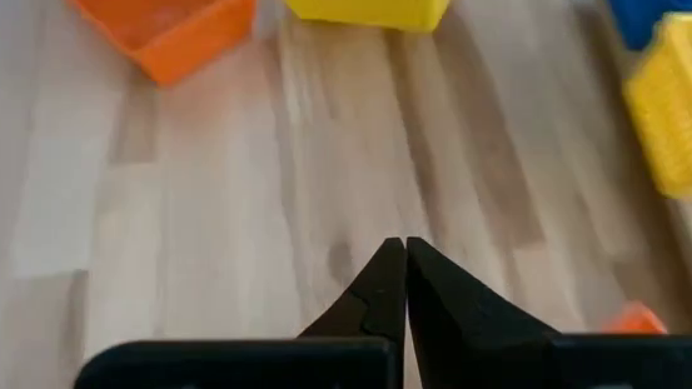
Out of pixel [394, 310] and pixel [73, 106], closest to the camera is pixel [394, 310].
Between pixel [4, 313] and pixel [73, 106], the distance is 0.142 m.
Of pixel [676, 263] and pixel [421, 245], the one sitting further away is pixel [676, 263].
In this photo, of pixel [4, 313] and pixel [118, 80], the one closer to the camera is pixel [4, 313].
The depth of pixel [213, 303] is 0.257 m.
